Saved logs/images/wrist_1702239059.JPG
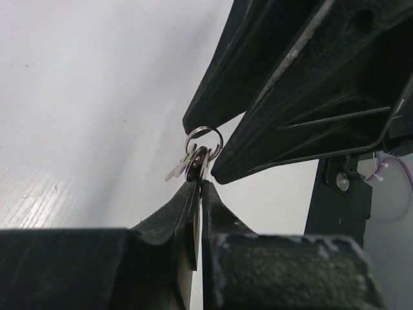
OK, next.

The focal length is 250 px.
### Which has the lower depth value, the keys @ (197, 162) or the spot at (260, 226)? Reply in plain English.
Between the keys @ (197, 162) and the spot at (260, 226), the one that comes first in depth is the keys @ (197, 162).

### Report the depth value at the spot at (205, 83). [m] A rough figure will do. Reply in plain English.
The z-distance from the camera to the spot at (205, 83) is 0.12 m.

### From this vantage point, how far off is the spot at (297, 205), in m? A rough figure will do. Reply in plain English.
From the viewpoint of this photo, the spot at (297, 205) is 0.36 m away.

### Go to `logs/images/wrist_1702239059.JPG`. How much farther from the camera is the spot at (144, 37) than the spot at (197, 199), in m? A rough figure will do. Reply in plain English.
The camera's distance to the spot at (144, 37) is greater than its distance to the spot at (197, 199) by 0.17 m.

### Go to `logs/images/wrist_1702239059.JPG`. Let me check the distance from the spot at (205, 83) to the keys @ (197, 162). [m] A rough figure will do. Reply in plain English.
A straight line from the spot at (205, 83) to the keys @ (197, 162) would be 0.04 m long.

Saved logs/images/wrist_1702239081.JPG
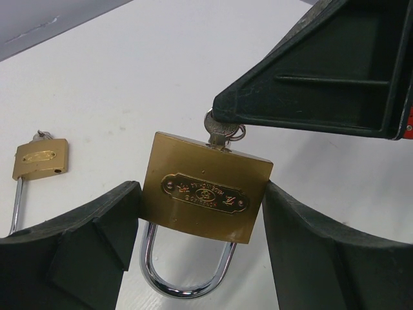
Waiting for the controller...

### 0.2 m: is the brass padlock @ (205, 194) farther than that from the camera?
no

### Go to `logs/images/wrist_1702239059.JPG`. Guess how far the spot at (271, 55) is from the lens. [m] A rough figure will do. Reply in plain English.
Seen from the camera, the spot at (271, 55) lies at a depth of 0.12 m.

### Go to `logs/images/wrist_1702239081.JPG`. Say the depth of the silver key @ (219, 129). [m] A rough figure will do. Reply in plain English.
Along the camera's viewing axis, the silver key @ (219, 129) is 0.14 m out.

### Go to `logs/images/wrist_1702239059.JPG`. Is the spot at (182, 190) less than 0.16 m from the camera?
yes

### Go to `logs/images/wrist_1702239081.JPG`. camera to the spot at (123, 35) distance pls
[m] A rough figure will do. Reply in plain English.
The camera sees the spot at (123, 35) at a depth of 0.46 m.

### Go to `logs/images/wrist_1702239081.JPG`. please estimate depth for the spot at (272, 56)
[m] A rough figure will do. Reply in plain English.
Looking through the camera, the spot at (272, 56) is about 0.12 m away.

